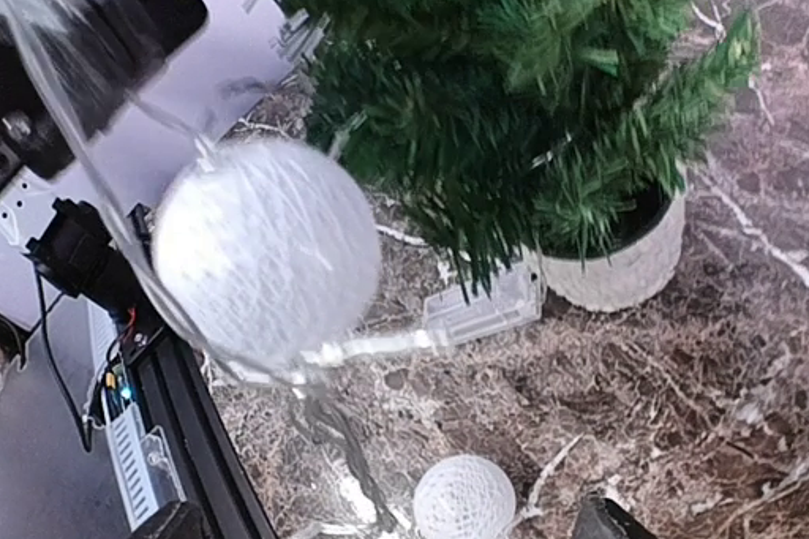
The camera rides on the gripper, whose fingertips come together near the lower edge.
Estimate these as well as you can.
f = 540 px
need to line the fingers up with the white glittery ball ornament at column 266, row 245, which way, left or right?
Left
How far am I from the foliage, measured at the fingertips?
Approx. 122 mm
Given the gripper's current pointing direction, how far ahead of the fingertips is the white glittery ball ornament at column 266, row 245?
Approx. 30 mm
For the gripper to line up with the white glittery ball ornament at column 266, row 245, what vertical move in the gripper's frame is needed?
Up 46 mm
